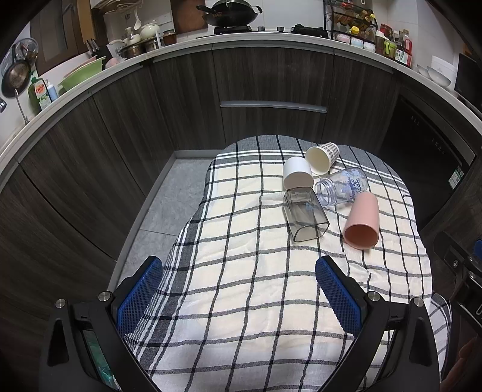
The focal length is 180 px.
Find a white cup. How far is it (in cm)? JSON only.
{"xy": [297, 175], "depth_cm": 36.9}
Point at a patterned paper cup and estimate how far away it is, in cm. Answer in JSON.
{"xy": [322, 157], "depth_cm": 40.4}
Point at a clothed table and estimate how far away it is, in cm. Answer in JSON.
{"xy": [271, 301], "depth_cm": 27.0}
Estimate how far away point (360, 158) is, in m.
0.474
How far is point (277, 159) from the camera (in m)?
0.488
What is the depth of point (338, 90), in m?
0.720
